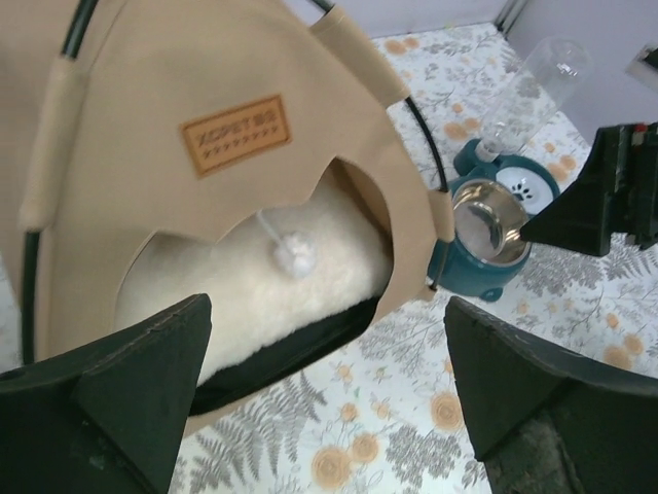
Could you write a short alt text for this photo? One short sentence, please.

A tan pet tent and a teal pet feeder on a floral-patterned surface.

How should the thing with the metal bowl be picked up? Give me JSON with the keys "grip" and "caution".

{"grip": "hold it by the solid base and keep it level", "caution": "avoid lifting it by the clear bottle, which could come loose or spill"}

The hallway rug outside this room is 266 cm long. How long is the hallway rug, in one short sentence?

The hallway rug is 266 cm long.

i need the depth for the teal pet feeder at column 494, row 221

54.9 cm

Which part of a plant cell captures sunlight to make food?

The chloroplast

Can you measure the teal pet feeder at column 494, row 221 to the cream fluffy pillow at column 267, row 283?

34.6 cm

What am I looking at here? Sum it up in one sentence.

A tan fabric pet tent with a fluffy cream cushion and a dangling white pompom stands beside a teal feeder with a metal bowl and clear bottle, with dark gripper parts at the edges.

